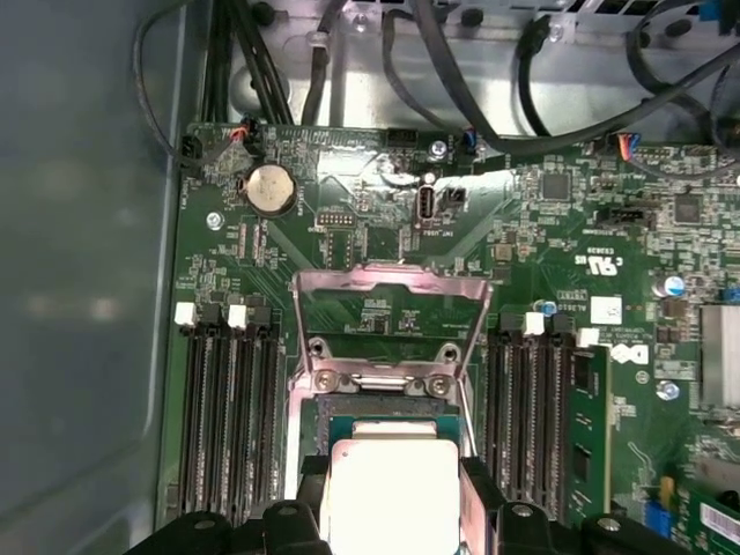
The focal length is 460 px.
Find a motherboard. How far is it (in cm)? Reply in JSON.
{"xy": [544, 294], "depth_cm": 19.5}
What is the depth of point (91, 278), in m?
0.14
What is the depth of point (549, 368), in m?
0.19
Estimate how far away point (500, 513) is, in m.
0.11
